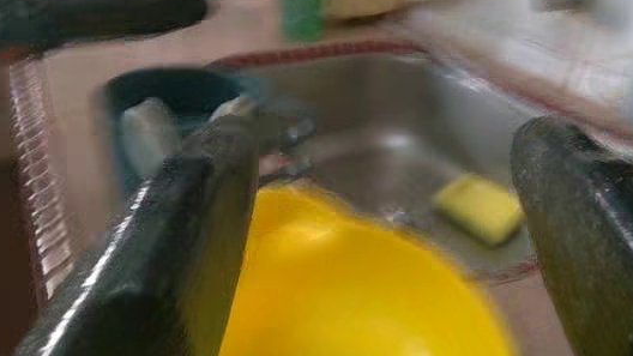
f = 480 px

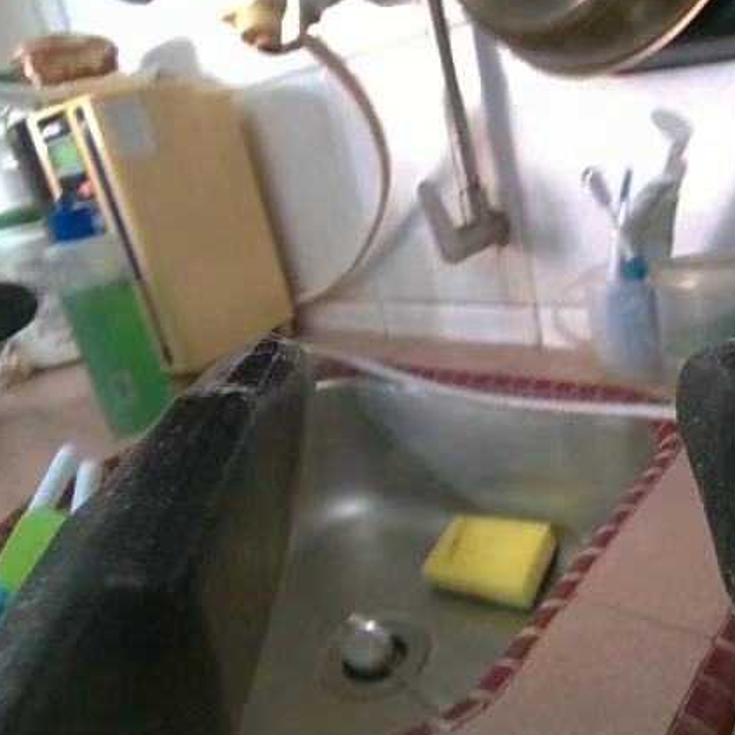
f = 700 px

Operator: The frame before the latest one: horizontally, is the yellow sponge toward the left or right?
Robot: Right.
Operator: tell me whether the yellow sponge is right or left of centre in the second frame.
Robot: Right.
